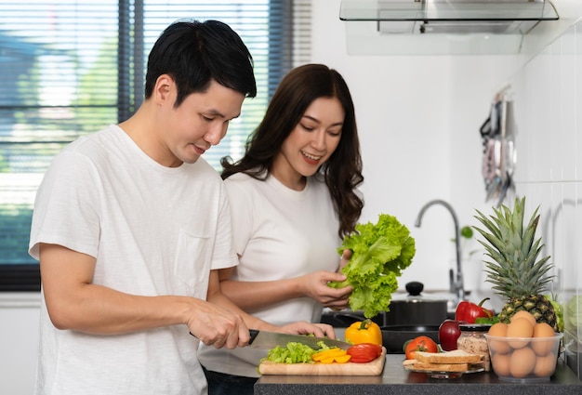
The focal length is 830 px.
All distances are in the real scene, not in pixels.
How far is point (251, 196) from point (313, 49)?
2.12 meters

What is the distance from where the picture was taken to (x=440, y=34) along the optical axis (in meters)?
2.78

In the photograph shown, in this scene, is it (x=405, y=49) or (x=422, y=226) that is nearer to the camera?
(x=405, y=49)

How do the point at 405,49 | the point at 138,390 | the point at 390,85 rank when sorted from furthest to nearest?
1. the point at 390,85
2. the point at 405,49
3. the point at 138,390

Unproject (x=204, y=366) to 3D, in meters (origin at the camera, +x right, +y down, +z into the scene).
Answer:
(-0.24, 0.47, 2.29)

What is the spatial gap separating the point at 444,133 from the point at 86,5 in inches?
80.5

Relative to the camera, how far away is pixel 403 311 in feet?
9.59

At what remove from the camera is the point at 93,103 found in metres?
4.50

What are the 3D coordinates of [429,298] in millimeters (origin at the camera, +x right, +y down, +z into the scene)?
(499, 364, 2969)

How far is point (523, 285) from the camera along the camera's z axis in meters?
1.96

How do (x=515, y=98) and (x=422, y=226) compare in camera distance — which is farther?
(x=422, y=226)

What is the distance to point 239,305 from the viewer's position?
2.33 m

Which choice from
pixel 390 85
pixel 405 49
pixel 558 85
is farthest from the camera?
pixel 390 85

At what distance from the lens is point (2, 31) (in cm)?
450

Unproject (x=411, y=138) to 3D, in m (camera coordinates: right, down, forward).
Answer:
(0.63, -0.31, 4.30)

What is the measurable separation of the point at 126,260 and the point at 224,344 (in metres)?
0.30

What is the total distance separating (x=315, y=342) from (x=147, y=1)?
3037mm

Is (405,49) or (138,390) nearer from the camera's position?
(138,390)

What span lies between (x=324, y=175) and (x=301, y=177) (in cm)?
10

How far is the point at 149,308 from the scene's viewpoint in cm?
165

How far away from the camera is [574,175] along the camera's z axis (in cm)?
195

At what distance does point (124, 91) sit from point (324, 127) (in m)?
2.33

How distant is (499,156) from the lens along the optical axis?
3408 mm
